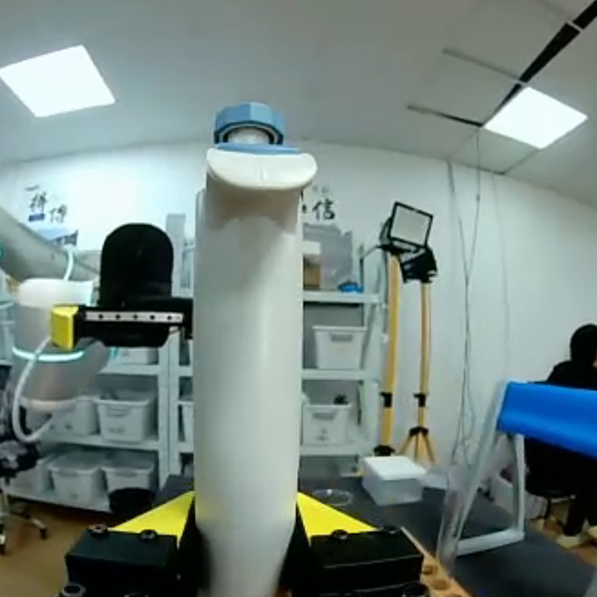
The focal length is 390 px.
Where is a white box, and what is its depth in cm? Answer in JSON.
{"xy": [338, 342], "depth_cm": 202.4}
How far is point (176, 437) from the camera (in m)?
2.05
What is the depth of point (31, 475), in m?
2.06
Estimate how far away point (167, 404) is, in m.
2.04
